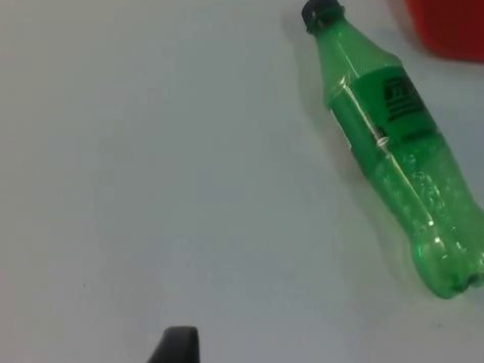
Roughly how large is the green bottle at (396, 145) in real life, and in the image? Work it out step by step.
Physical size ≈ 23.9 cm
Edge pixels: (310, 1), (480, 284)
Size in the image = √((480 - 310)² + (284 - 1)²) = 330 px
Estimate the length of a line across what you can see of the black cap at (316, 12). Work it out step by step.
Physical size ≈ 2.8 cm
Edge pixels: (303, 20), (337, 2)
Size in the image = √((337 - 303)² + (20 - 2)²) = 38 px
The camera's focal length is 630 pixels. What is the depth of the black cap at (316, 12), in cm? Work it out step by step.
Distance = focal length × physical size / size in the image = 630 × 2.8 / 38 = 46.4 cm
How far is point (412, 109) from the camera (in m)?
0.42
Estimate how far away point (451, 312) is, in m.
0.44
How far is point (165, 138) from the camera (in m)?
0.46
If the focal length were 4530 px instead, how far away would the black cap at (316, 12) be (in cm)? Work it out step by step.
Distance = focal length × physical size / size in the image = 4530 × 2.8 / 38 = 333.8 cm
